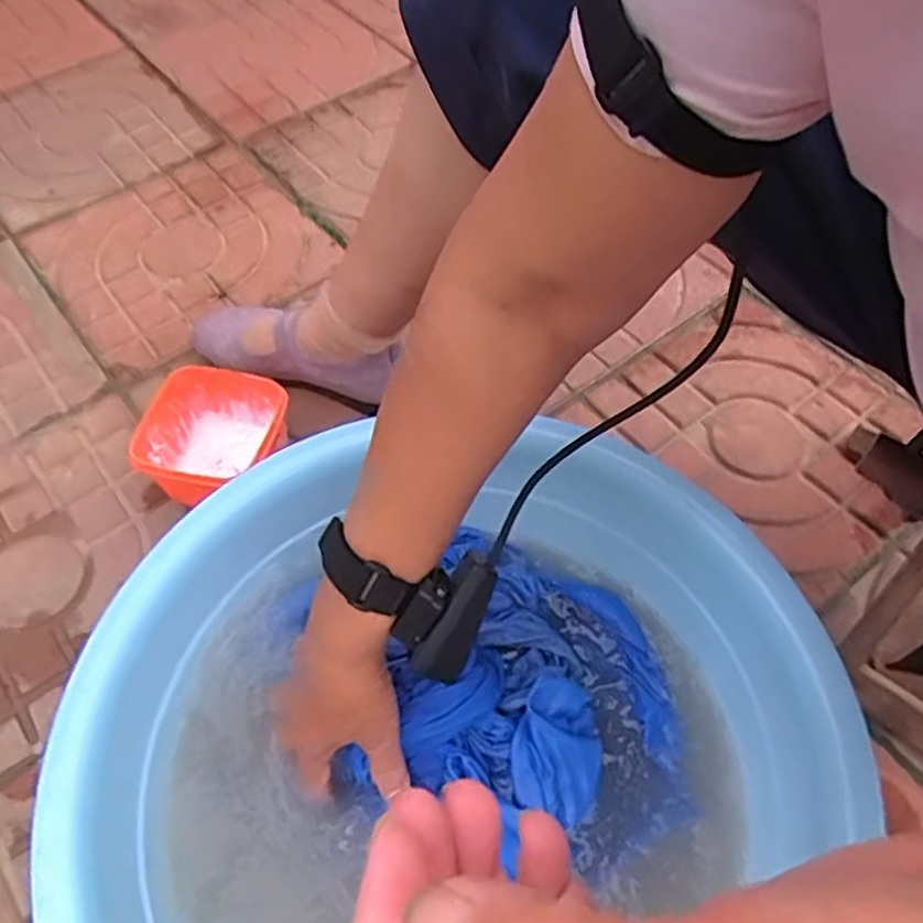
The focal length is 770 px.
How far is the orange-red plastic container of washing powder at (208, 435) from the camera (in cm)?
66.2
